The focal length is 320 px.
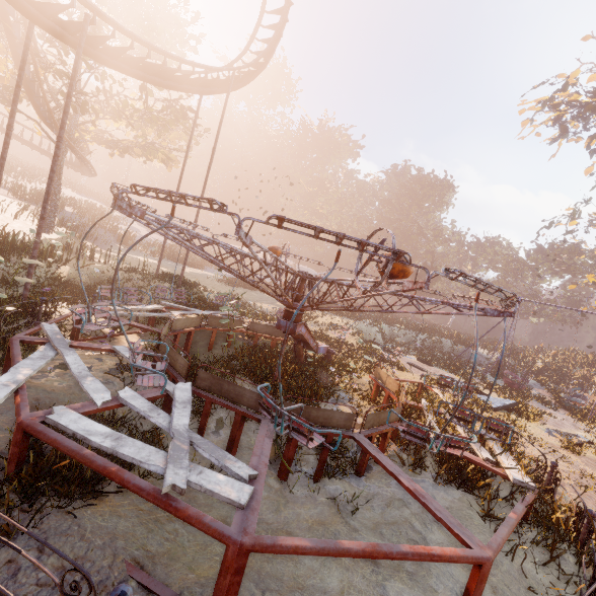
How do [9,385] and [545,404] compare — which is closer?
[9,385]

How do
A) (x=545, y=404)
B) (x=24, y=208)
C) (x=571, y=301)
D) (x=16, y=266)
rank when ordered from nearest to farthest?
(x=16, y=266), (x=545, y=404), (x=24, y=208), (x=571, y=301)

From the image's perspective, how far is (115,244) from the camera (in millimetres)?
29331

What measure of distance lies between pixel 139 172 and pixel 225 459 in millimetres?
85595

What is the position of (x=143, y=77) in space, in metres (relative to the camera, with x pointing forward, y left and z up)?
(13.46, 6.55, 9.34)

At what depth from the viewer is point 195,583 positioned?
3.79 metres

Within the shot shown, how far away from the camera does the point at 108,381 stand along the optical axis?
741 centimetres

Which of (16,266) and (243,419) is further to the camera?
(16,266)

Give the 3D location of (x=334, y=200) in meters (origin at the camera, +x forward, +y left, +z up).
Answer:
(73.58, -8.36, 22.32)

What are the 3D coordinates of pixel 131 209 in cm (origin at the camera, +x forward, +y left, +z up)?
(544, 284, 151)

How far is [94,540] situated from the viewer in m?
3.83

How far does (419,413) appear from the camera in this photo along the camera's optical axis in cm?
1090

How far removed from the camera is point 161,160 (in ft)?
86.7

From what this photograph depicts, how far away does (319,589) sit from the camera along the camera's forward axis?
13.5ft

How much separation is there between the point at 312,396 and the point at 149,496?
17.9 ft

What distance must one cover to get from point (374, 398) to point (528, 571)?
5.42 meters

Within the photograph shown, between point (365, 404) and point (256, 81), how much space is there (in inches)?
2712

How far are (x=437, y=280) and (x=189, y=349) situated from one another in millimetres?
44883

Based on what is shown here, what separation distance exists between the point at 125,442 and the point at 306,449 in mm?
3999

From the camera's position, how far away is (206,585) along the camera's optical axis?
3.77 metres

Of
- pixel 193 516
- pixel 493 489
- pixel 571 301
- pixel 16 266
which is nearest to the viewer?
pixel 193 516

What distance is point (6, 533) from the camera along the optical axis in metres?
3.58

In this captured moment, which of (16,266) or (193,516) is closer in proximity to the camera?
(193,516)
